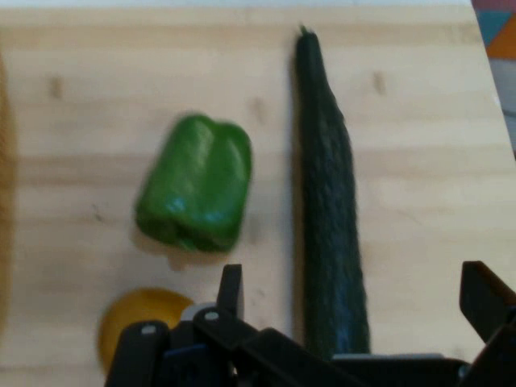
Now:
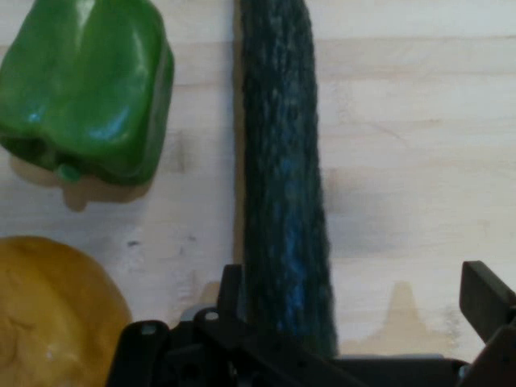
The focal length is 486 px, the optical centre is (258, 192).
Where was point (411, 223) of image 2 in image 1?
[427, 286]
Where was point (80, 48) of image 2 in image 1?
[202, 163]
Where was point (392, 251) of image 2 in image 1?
[413, 307]
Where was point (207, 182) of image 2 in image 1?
[273, 252]
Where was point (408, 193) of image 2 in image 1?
[423, 263]
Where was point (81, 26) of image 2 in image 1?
[202, 148]
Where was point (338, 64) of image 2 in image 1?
[368, 167]
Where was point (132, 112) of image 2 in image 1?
[234, 204]
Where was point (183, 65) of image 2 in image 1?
[255, 167]
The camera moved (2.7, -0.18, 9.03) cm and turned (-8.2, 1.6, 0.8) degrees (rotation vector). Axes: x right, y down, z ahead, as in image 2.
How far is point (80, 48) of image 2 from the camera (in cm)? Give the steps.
In image 1: (202, 163)
Lens distortion: small
With the camera's turn undone = (202, 163) rotated by (8.2, -1.6, -0.8) degrees = (186, 93)
Parallax in x = 186 - 80 = 106 px
Pixels from centre = 186 - 258 = -72 px
Depth = (focal length * move right - pixels from centre * move ahead) / parallax = (486 * 2.7 - (-72) * 9.03) / 106 = (1312.2 - (-650.16)) / 106 = 1962.36 / 106 = 18.5 cm
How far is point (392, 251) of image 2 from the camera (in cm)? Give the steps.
In image 1: (413, 307)
Lens distortion: small
With the camera's turn undone = (413, 307) rotated by (8.2, -1.6, -0.8) degrees = (396, 233)
Parallax in y = 233 - 251 = -18 px
Pixels from centre = 233 - 192 = 41 px
Depth = (focal length * move down - pixels from centre * move ahead) / parallax = (486 * (-0.18) - 41 * 9.03) / (-18) = (-87.48 - 370.23) / (-18) = -457.71 / (-18) = 25.4 cm
